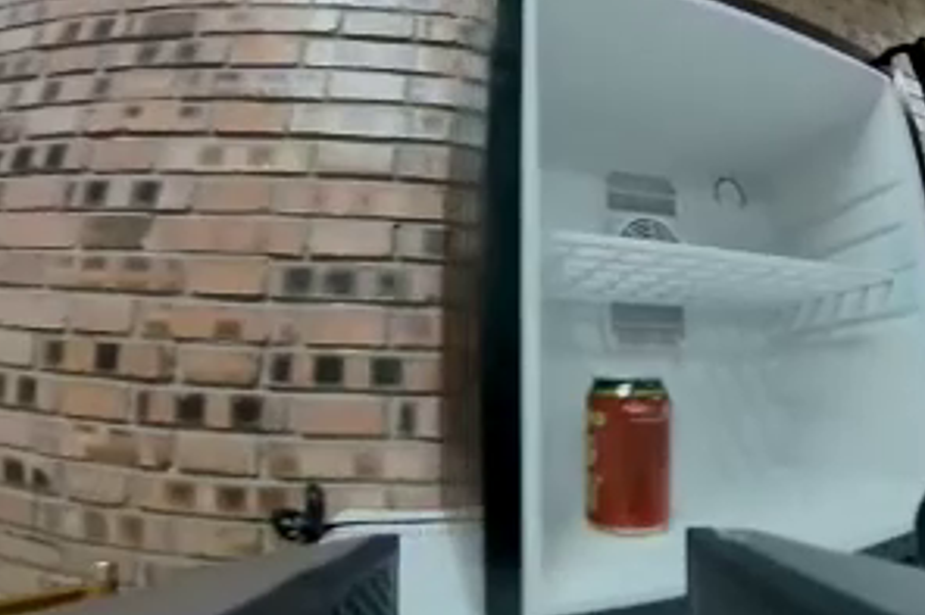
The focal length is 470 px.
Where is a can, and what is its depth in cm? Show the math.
Location: (626, 457)
Edges: (585, 457), (670, 457)
Size in the image = 670 - 585 = 85 px
True size: about 6.0 cm
Depth = focal length * true size / size in the image = 470 * 6.0 / 85 = 33.2 cm
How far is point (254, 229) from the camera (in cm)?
59.0
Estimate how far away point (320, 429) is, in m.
0.57
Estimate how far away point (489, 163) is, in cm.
24.9
